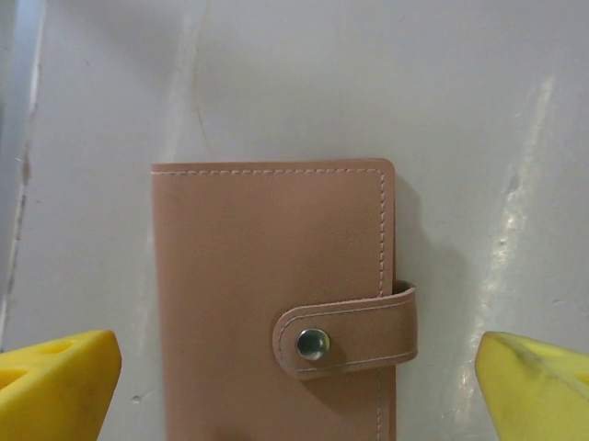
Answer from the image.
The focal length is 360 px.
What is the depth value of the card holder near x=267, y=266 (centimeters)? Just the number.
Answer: 10.3
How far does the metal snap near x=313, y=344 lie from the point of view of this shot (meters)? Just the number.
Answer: 0.101
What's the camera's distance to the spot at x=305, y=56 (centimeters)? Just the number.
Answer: 11.9
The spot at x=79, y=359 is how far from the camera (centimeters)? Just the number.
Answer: 7.9
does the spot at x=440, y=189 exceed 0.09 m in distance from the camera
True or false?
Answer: true
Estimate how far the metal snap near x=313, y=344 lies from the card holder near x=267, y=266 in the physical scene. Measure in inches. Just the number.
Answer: 1.0
